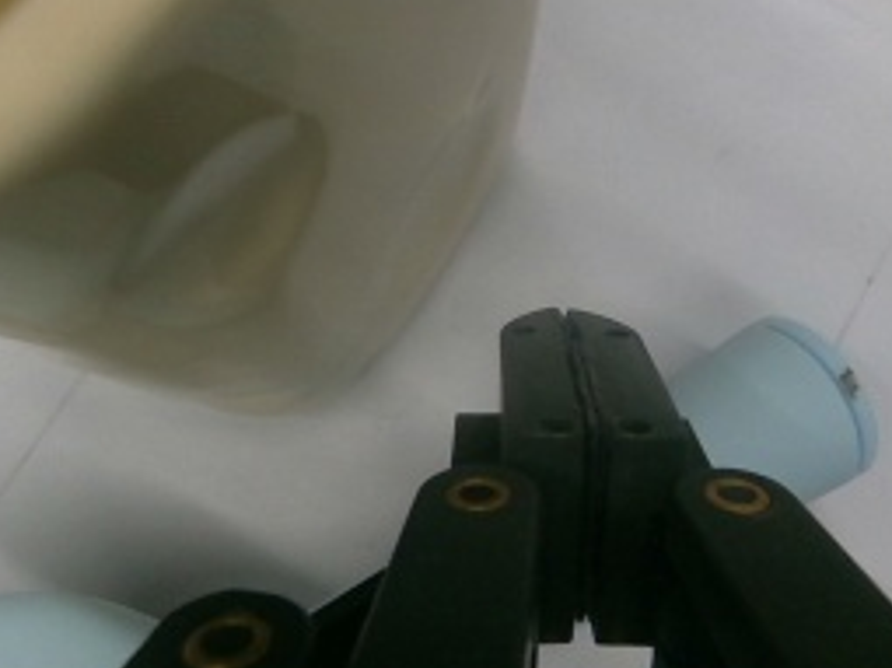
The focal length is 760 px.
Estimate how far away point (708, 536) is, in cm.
6.8
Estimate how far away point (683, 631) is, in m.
0.076
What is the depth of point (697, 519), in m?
0.071
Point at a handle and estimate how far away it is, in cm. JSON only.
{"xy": [785, 417], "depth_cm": 11.7}
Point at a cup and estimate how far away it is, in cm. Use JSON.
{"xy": [197, 148], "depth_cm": 5.1}
